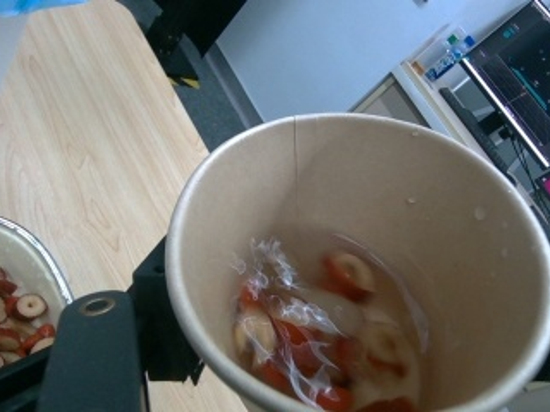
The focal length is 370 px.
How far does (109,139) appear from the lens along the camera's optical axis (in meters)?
0.45

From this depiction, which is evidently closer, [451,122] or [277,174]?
[277,174]

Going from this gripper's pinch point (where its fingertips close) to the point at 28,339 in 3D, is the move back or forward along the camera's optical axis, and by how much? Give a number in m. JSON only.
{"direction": "forward", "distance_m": 0.082}

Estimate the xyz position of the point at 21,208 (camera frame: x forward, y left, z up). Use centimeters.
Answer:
(34.5, 22.1, -0.2)

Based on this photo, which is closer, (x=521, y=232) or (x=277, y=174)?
(x=521, y=232)

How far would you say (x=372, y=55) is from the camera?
4.623 ft

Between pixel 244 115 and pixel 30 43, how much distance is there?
139.7cm

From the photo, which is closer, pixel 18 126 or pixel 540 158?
pixel 18 126

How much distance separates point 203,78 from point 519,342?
190.2cm

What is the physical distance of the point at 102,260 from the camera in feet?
1.19

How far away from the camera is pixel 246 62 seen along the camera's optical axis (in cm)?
179.6

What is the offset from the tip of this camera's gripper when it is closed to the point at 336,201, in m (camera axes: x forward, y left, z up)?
(0.006, -0.001, 0.008)

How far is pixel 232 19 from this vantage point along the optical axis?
180.1 cm

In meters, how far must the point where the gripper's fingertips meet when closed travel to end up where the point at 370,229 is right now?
0.01

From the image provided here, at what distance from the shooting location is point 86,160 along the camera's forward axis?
0.41m

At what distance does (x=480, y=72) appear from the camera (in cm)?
154.9

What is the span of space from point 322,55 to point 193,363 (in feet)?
5.31

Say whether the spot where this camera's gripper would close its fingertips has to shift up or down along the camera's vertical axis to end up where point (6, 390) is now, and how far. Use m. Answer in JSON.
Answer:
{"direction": "down", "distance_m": 0.023}

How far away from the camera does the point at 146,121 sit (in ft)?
1.66

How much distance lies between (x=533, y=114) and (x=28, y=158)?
67.71 inches

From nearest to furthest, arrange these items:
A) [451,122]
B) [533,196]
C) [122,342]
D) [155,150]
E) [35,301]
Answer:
[122,342]
[35,301]
[155,150]
[451,122]
[533,196]

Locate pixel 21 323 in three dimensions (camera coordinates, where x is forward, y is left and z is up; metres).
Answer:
(0.198, 0.127, -0.059)

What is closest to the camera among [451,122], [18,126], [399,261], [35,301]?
[399,261]

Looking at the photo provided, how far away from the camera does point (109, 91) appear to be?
0.49 m

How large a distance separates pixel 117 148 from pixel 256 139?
40.0 centimetres

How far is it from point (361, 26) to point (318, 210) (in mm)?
1506

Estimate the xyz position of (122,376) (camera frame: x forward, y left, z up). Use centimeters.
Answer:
(5.3, 2.1, -2.3)
